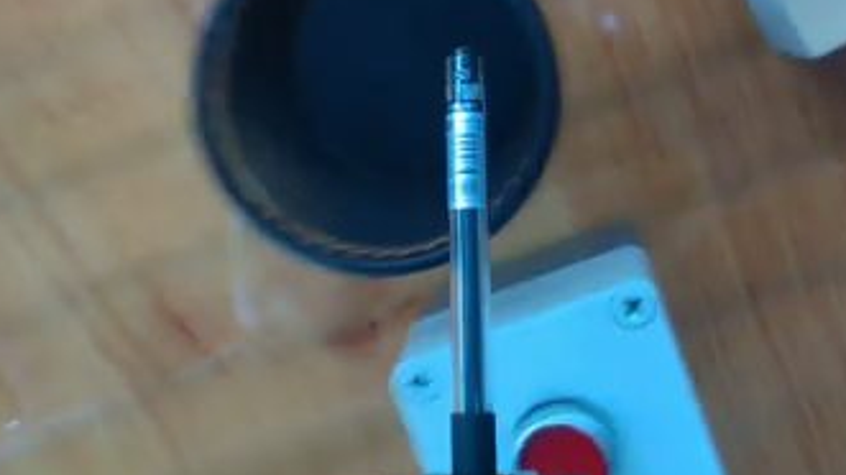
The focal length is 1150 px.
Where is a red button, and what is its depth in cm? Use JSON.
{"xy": [561, 455], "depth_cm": 29.0}
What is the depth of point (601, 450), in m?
0.29
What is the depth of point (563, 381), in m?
0.30
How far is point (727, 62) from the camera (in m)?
0.37
